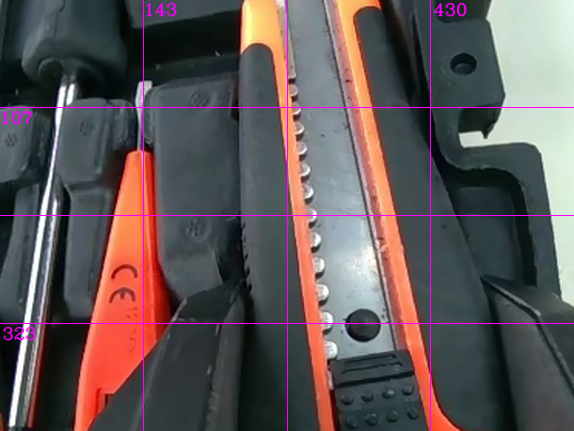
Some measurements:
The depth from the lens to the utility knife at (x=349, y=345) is 9.7 centimeters.
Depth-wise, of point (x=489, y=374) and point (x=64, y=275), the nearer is point (x=489, y=374).
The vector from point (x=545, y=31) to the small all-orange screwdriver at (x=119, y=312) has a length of 12.0 centimeters.
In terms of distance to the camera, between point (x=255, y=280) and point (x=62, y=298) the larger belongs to point (x=62, y=298).
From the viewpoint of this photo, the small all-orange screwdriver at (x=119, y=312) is 11.3 centimeters away.
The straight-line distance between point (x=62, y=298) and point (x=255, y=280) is 4.7 centimeters.
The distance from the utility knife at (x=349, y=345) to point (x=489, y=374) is 2.2 centimeters.
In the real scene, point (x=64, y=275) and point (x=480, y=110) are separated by 9.0 centimeters, point to point.
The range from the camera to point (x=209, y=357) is 7.9 centimeters.
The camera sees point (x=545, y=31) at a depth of 15.1 centimeters.
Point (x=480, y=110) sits 11.1 centimeters from the camera.
